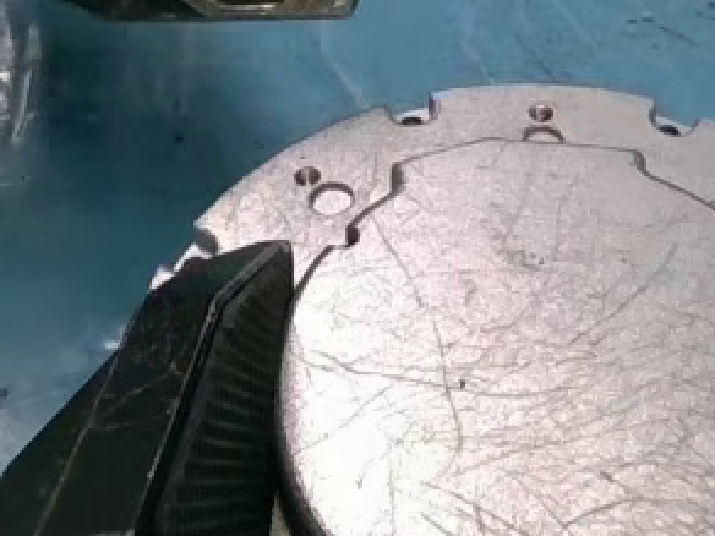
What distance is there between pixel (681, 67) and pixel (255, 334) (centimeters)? 13.9 centimeters
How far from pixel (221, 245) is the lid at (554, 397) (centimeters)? 3.8 centimeters
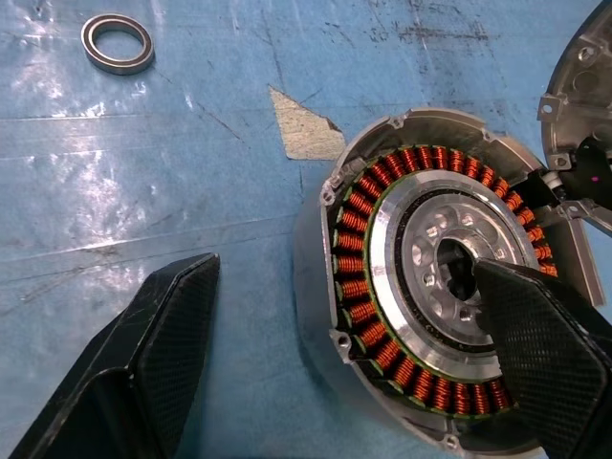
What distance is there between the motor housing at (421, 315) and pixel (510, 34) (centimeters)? 18.3 centimeters
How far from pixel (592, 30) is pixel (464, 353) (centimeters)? 9.2 centimeters
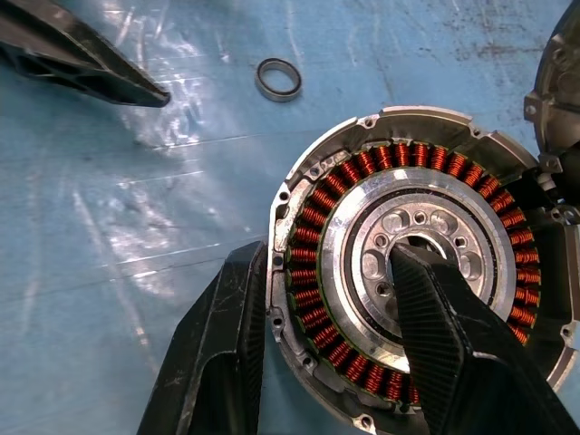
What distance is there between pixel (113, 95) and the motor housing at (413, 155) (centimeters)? 9.6 centimeters
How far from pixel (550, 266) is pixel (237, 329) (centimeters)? 9.5 centimeters
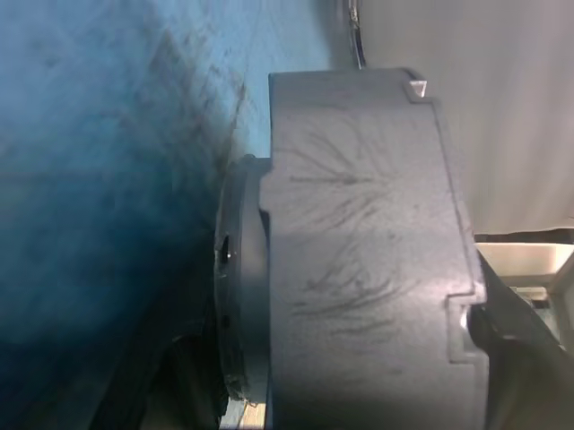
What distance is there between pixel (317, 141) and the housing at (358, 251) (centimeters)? 2.0 centimeters
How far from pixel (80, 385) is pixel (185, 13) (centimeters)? 10.3 centimeters
